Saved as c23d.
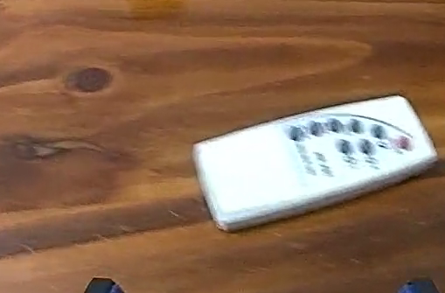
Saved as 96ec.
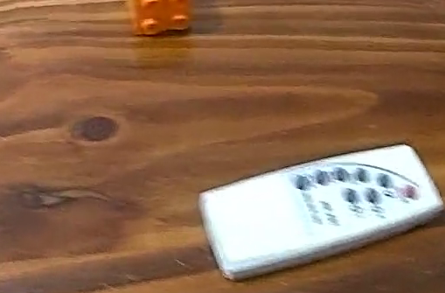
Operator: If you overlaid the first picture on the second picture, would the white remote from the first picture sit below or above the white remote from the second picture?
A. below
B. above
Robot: B. above
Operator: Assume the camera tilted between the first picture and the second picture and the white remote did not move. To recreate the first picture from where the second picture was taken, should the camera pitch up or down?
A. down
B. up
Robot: A. down
